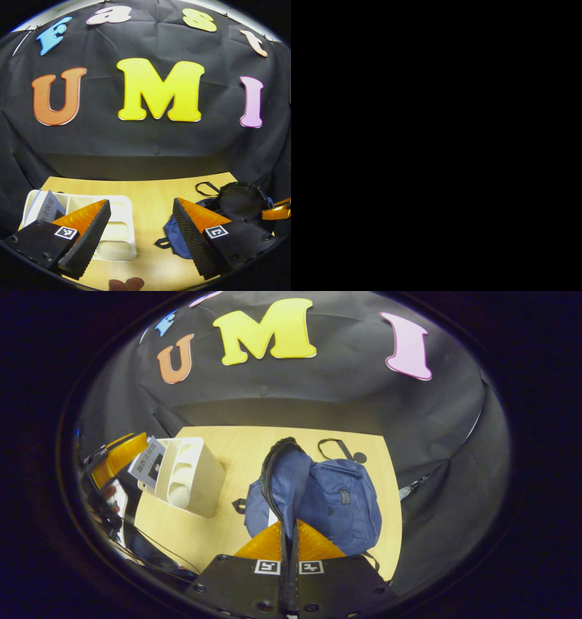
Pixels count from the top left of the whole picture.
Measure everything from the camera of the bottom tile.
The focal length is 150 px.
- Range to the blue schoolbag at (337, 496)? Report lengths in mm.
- 409 millimetres or so.
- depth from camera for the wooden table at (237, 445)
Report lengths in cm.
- The depth is 67.1 centimetres.
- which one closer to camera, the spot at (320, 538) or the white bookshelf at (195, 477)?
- The spot at (320, 538) is nearer the lens.
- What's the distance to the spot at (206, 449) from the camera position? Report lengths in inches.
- The camera is 16.8 inches from the spot at (206, 449).
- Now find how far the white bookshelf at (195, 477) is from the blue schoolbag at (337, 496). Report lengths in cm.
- It comes to 41.4 centimetres.
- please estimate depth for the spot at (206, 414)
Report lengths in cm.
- Roughly 69.3 centimetres.
